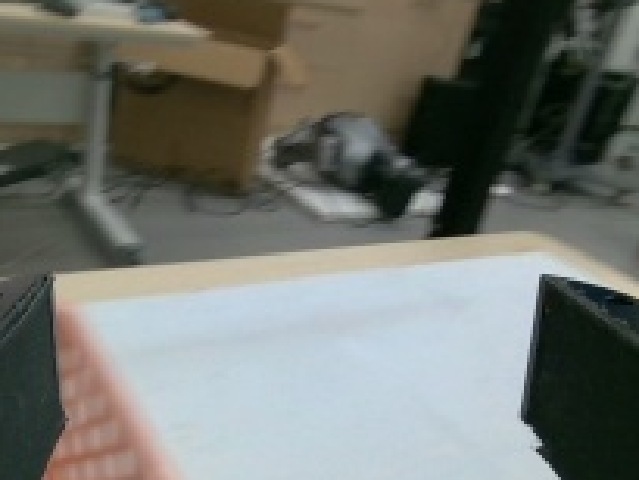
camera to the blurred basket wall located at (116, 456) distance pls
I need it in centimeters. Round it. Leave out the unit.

22

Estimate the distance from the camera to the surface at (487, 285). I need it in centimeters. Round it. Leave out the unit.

60

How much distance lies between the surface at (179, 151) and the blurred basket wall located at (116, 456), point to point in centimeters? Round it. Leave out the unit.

230

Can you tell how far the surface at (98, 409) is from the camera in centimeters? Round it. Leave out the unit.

23

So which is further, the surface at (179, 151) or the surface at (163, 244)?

surface at (179, 151)

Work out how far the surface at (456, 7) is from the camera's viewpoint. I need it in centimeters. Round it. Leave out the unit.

341

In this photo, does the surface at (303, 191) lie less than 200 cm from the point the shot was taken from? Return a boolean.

false

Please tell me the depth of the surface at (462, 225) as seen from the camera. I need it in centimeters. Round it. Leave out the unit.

159

